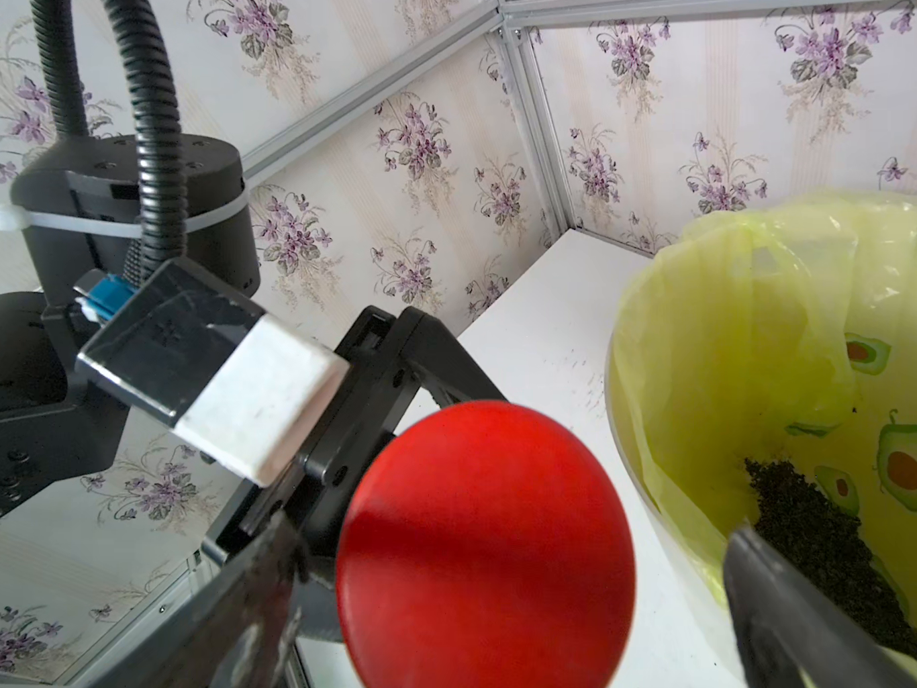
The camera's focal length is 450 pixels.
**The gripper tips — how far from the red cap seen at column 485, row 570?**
It's 0.9 centimeters.

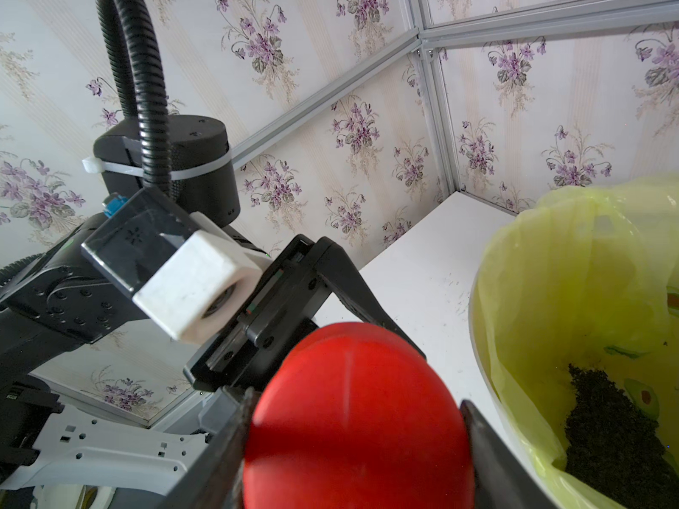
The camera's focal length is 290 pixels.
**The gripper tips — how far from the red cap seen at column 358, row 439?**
It's 1.8 centimeters.

